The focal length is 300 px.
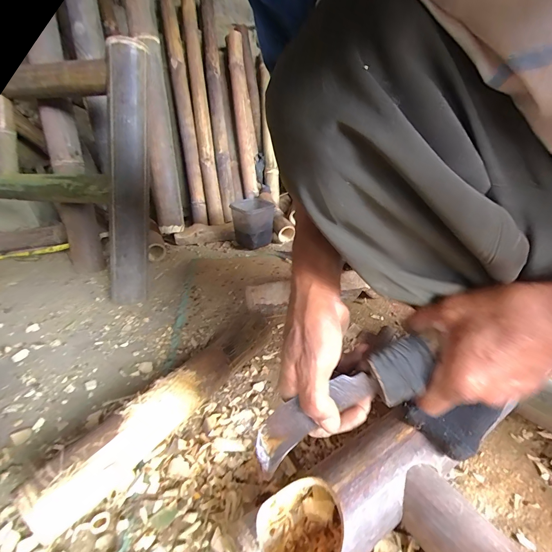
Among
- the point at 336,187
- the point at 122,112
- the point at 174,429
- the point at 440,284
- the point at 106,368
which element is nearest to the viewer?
the point at 336,187

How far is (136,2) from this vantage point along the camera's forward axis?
74.2 cm

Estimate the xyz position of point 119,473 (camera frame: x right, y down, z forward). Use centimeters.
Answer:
(-16.7, 21.2, 32.4)

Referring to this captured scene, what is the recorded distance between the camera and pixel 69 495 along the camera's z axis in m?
0.293

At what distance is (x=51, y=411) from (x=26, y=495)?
175 millimetres

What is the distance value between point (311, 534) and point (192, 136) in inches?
43.38

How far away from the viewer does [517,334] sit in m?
0.217

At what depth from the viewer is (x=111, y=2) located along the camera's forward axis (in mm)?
1022

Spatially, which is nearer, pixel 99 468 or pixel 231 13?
pixel 99 468

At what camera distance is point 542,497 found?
326 mm

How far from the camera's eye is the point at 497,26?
14.2cm

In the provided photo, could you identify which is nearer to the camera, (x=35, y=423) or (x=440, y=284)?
(x=440, y=284)

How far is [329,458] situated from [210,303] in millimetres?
414

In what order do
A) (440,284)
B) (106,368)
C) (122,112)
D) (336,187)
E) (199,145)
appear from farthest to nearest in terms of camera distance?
(199,145)
(122,112)
(106,368)
(440,284)
(336,187)

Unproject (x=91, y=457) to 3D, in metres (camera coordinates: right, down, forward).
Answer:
(-0.190, 0.187, 0.312)

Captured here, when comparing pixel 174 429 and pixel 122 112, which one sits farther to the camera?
pixel 122 112

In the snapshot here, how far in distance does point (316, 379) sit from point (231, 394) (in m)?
0.244

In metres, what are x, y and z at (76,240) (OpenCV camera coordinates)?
(-0.490, -0.088, 0.745)

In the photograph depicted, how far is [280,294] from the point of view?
0.588 m

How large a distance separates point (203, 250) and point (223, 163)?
358mm

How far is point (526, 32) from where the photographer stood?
0.441 ft

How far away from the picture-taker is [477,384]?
23.1 centimetres

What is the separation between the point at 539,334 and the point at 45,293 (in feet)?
2.800
